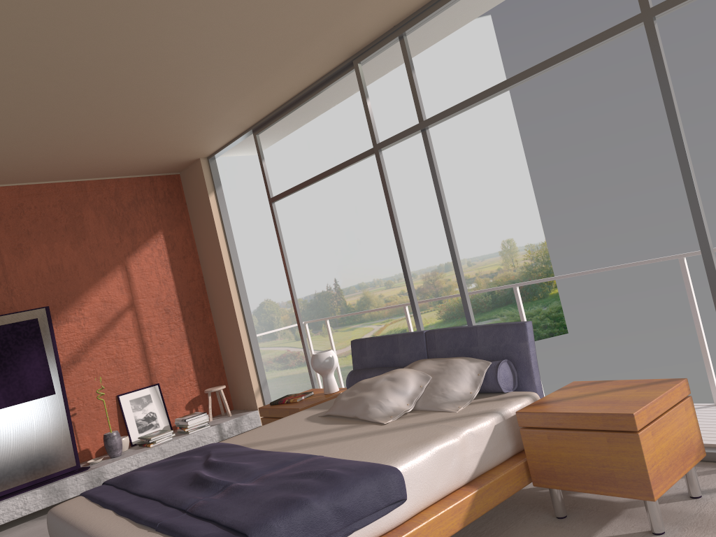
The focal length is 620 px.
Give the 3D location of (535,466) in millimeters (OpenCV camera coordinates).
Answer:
(891, 993, 3105)

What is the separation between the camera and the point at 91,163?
620cm

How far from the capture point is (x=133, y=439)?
647 cm

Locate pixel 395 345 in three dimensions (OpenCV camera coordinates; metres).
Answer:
(0.27, 0.56, 4.49)

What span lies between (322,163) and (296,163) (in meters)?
1.00

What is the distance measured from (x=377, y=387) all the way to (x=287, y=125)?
3.56 metres

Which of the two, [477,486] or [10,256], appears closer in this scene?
[477,486]

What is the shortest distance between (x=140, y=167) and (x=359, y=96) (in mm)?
18295

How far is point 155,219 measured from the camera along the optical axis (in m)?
7.11

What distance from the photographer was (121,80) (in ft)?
14.3

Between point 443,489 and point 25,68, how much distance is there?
3.49 metres

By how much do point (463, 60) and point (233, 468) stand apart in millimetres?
23268

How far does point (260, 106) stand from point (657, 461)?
4.35 meters

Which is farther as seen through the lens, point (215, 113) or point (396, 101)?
point (396, 101)

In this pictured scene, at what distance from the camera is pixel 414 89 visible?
4569 mm

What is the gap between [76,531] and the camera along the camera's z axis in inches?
116

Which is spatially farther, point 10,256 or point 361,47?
point 10,256

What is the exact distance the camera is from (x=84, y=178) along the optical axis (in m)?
6.68

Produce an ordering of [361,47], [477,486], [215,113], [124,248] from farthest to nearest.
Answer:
[124,248] > [215,113] > [361,47] > [477,486]

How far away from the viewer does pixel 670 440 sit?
282cm

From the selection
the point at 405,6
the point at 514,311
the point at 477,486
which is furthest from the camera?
the point at 514,311

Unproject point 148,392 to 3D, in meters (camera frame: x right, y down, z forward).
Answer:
(-2.27, 1.34, 6.72)

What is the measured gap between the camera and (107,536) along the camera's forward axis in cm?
269
